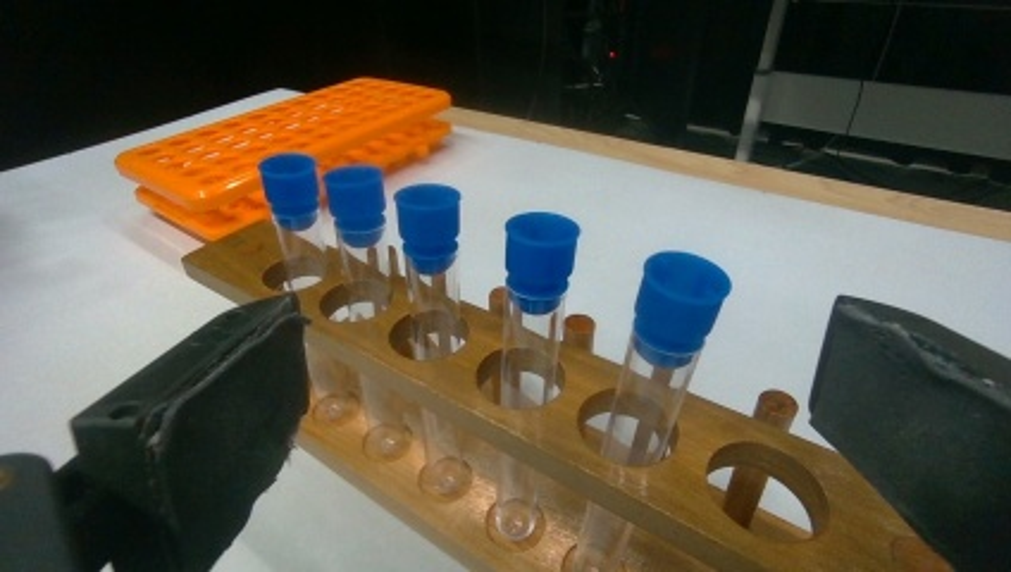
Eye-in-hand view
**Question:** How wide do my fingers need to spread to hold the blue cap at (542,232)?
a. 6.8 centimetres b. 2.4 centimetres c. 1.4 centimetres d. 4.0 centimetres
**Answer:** c. 1.4 centimetres

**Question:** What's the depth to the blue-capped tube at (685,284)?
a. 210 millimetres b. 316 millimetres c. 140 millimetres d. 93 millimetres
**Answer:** d. 93 millimetres

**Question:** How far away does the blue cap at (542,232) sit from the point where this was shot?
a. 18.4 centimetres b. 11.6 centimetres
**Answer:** b. 11.6 centimetres

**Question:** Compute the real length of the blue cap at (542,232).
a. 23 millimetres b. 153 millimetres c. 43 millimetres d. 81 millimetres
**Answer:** a. 23 millimetres

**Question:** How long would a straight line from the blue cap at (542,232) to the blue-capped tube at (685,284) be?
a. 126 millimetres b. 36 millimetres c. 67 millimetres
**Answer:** b. 36 millimetres

